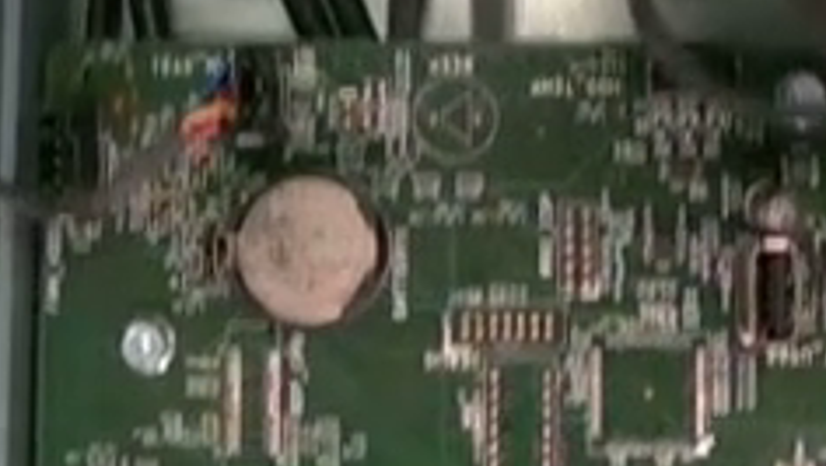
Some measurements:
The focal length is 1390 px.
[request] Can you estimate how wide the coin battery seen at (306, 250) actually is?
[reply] Approximately 2.1 centimetres
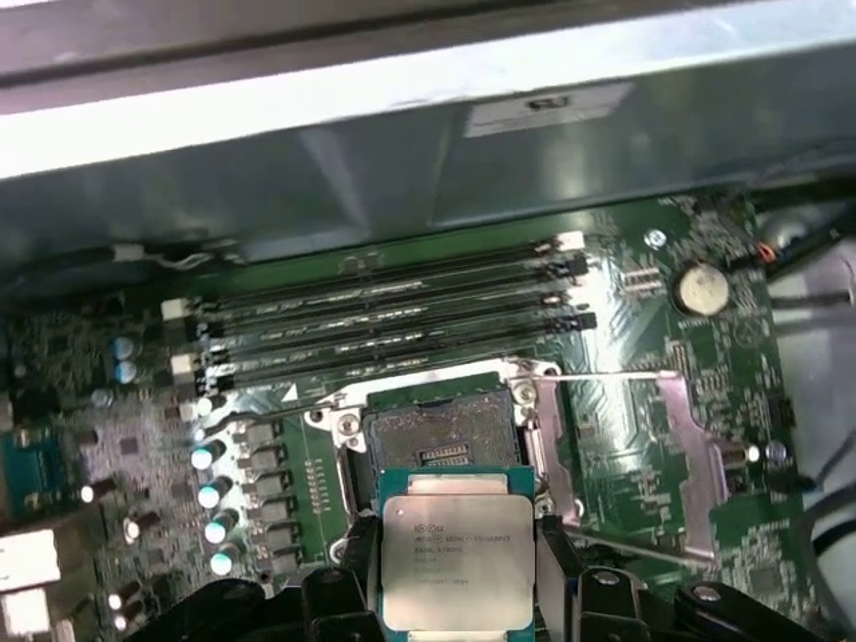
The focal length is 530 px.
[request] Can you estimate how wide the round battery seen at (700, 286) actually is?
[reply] Approximately 2.3 centimetres
